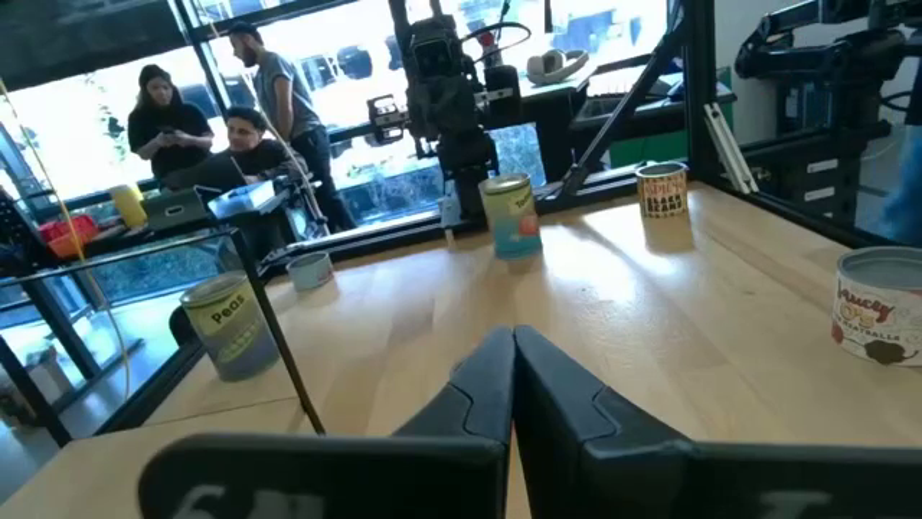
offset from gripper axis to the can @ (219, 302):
left 25.3 cm, down 13.6 cm
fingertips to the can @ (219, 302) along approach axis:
32.0 cm
